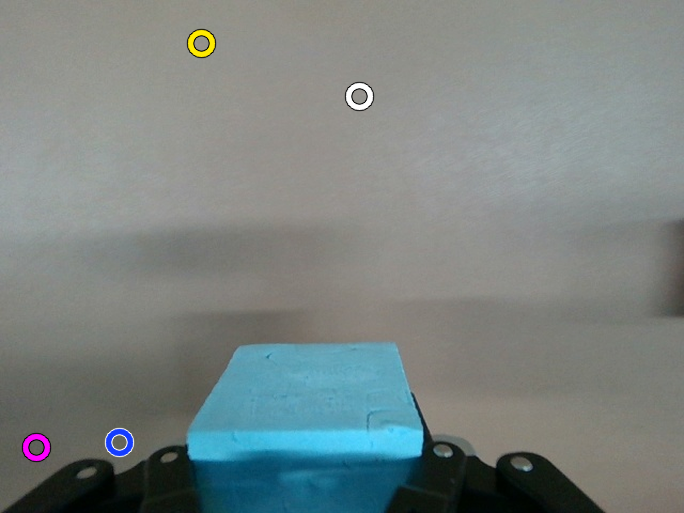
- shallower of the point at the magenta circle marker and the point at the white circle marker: The point at the white circle marker
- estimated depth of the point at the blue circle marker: 0.293 m
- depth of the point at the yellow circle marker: 0.255 m
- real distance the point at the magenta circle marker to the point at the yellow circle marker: 0.303 m
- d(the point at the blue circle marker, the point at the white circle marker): 0.290 m
